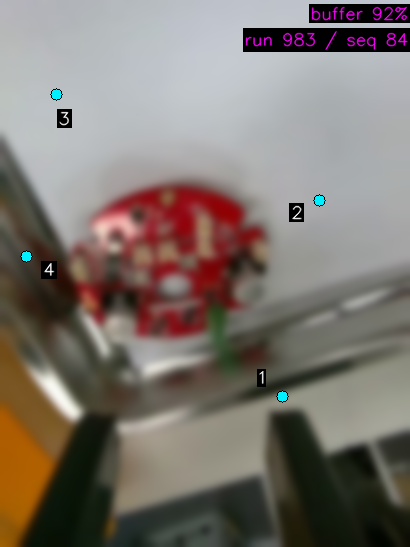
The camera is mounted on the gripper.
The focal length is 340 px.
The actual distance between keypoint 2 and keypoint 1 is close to 14.0 cm.
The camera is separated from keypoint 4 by 15.1 cm.
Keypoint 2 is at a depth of 16.4 cm.
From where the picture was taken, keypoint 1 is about 23.2 cm away.
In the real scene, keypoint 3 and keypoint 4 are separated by 7.0 cm, point to point.
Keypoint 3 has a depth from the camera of 12.9 cm.
